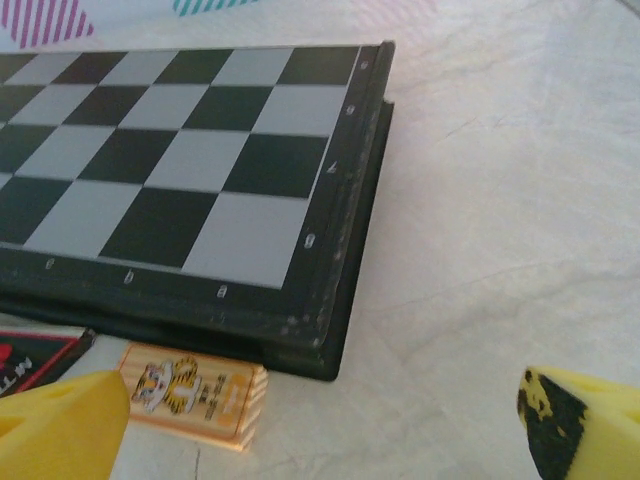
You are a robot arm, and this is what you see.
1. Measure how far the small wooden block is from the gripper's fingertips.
7.3 cm
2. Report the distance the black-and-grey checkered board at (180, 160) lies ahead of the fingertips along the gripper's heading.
11.6 cm
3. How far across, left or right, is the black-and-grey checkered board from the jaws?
Left 6.6 cm
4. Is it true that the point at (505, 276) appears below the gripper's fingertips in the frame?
No
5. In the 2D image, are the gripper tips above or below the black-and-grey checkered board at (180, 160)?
Below
